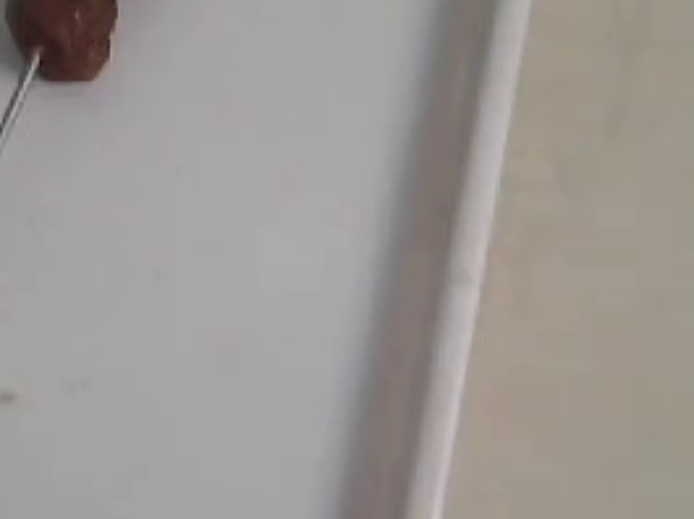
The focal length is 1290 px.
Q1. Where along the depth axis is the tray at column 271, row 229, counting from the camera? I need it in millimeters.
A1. Approximately 274mm.

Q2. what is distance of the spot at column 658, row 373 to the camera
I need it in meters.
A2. It's about 0.265m away.

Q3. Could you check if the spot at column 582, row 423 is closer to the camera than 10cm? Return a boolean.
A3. false

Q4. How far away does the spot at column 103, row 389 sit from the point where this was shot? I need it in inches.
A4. 10.4in or so.

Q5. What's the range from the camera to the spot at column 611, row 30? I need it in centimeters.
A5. Roughly 28.6cm from the viewpoint.

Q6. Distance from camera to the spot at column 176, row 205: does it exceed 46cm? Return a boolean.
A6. false

